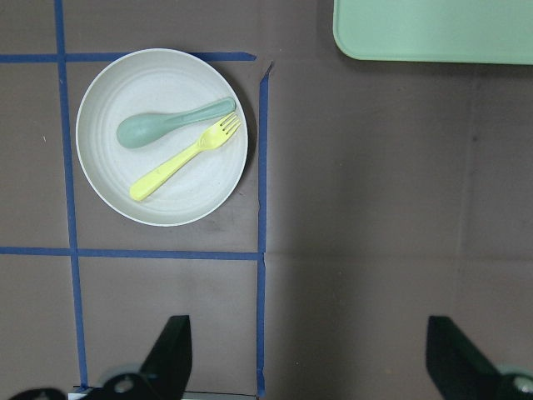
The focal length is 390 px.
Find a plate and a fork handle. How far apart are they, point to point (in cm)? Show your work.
Plate: pixel (152, 79), depth ~ 45.3 cm
Fork handle: pixel (151, 182), depth ~ 46.2 cm
Difference across the image ~ 12.1 cm
Depth difference = 46.2 - 45.3 = 0.9 cm
Straight-line distance = sqrt(difference across the image**2 + depth difference**2) = sqrt(12.1**2 + 0.9**2) = 12.1 cm
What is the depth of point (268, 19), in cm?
44.0
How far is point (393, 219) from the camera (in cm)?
46.4
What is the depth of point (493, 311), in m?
0.475
